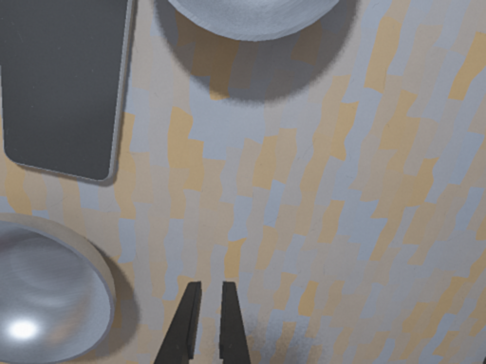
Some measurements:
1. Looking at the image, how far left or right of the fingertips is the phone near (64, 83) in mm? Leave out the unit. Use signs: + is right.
-104
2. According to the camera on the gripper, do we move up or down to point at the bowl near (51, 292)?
down
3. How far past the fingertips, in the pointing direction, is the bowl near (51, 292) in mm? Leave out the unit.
110
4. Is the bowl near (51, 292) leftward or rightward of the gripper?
left
